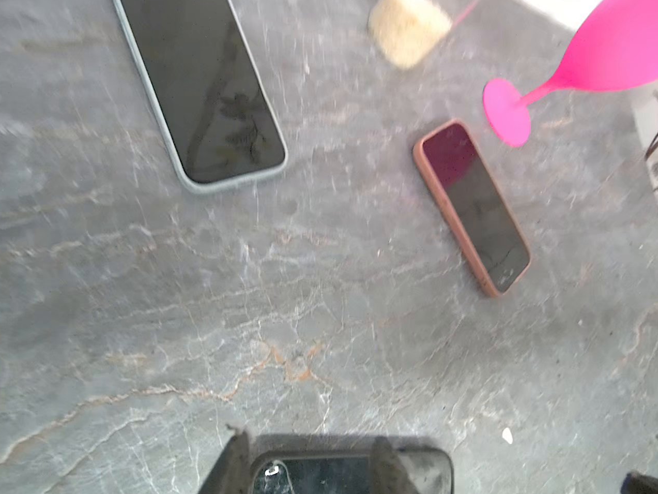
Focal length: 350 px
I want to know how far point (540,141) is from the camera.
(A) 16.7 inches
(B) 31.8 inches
A

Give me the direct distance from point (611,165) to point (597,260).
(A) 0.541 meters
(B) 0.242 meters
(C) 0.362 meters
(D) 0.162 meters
D

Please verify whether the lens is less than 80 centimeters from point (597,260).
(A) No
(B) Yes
B

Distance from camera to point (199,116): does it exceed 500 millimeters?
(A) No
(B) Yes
A

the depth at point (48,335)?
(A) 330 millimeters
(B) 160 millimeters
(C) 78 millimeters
B

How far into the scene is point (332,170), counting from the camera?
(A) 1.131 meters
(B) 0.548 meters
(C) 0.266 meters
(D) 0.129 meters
C

